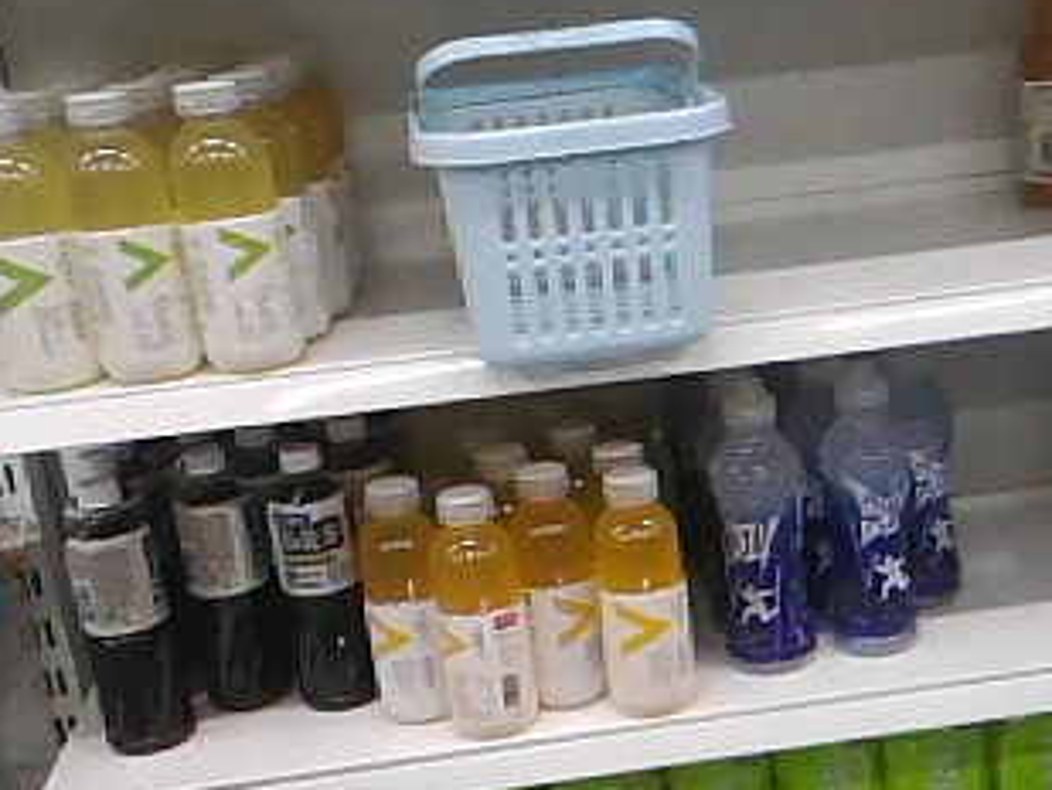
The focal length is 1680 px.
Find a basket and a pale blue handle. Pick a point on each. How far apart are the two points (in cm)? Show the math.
Basket: at (573, 178), depth ≈ 101.8 cm
Pale blue handle: at (651, 28), depth ≈ 100.9 cm
Gap in the image plane ≈ 10.0 cm
Depth gap = 101.8 − 100.9 = 0.9 cm
Straight-line distance = √(gap in the image plane² + depth gap²) = √(10.0² + 0.9²) = 10.0 cm
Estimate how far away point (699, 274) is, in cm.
106.8
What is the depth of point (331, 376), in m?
1.112
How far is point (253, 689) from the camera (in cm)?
132.0
